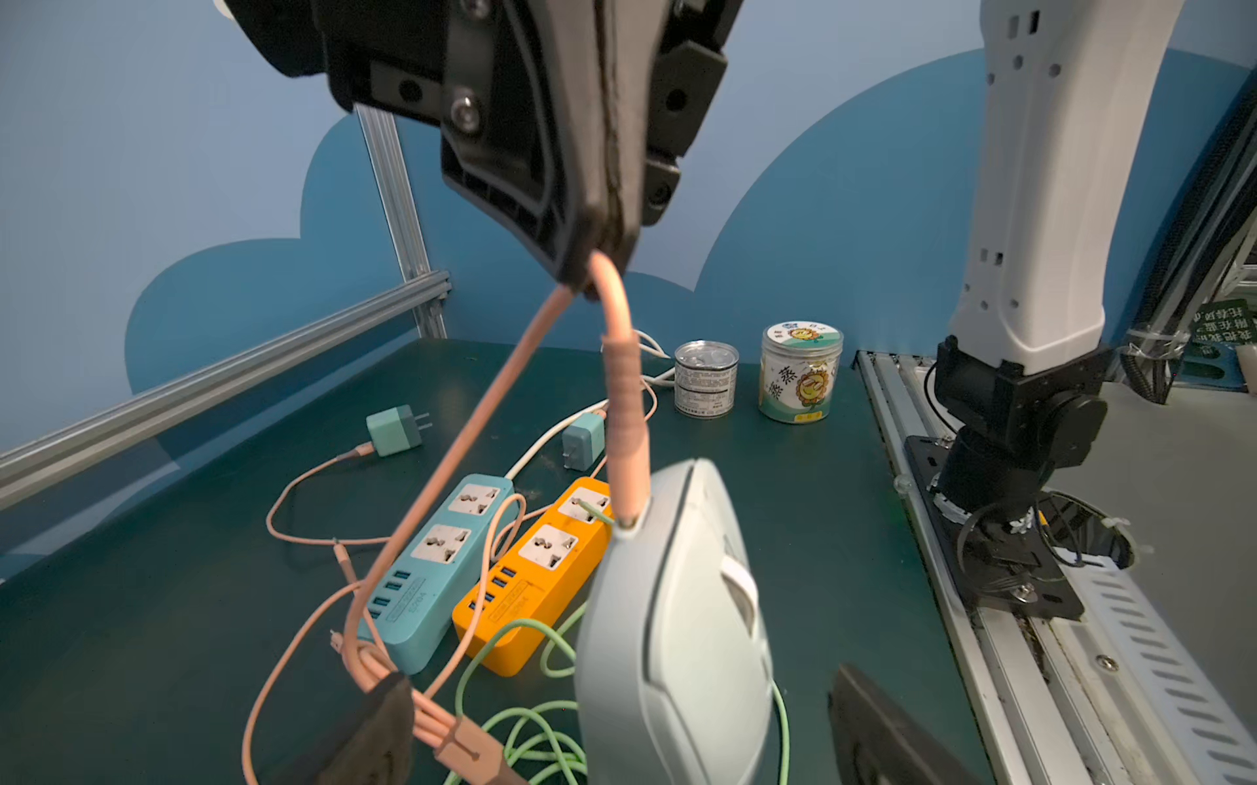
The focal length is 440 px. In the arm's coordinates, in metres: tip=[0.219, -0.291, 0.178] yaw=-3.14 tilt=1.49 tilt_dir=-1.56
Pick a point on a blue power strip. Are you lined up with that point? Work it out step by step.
Blue power strip: at (436, 564)
Where the gripper would land if lowered vertically: (620, 674)
Offset right in the image ≈ -0.134 m
Offset up in the image ≈ 0.157 m
Image right, in the arm's axes = (cos(yaw), sin(yaw)) = (cos(-3.14), sin(-3.14)) = (-1.000, -0.002)
Image up, in the arm's axes = (-sin(yaw), cos(yaw)) = (0.002, -1.000)
Move = offset right · image right + offset up · image up = -0.134 · (-1.000, -0.002) + 0.157 · (0.002, -1.000) = (0.134, -0.157) m
Goal = tip + move = (0.219, -0.291) + (0.134, -0.157) = (0.353, -0.448) m
Distance to move = √(0.134² + (-0.157)²) = 0.206 m
Lined up (within 0.02 m)? 0.206 ≥ 0.02, so no
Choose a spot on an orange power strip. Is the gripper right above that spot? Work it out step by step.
Orange power strip: at (538, 577)
Where the gripper would land if lowered vertically: (620, 674)
Offset right in the image ≈ -0.061 m
Offset up in the image ≈ 0.144 m
Image right, in the arm's axes = (cos(yaw), sin(yaw)) = (cos(-3.14), sin(-3.14)) = (-1.000, -0.002)
Image up, in the arm's axes = (-sin(yaw), cos(yaw)) = (0.002, -1.000)
Move = offset right · image right + offset up · image up = -0.061 · (-1.000, -0.002) + 0.144 · (0.002, -1.000) = (0.061, -0.144) m
Goal = tip + move = (0.219, -0.291) + (0.061, -0.144) = (0.280, -0.435) m
Distance to move = √(0.061² + (-0.144)²) = 0.156 m
Lined up (within 0.02 m)? 0.156 ≥ 0.02, so no
